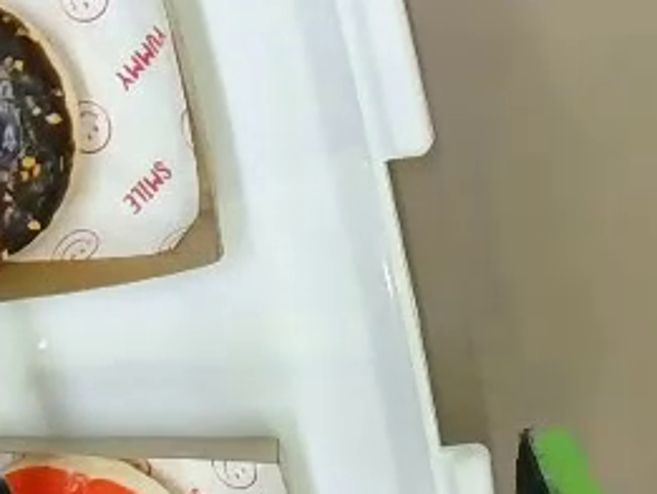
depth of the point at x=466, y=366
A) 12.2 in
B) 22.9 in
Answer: A) 12.2 in
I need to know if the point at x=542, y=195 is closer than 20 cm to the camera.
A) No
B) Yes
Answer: A) No
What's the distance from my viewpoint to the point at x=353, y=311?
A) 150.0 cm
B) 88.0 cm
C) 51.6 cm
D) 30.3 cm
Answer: D) 30.3 cm
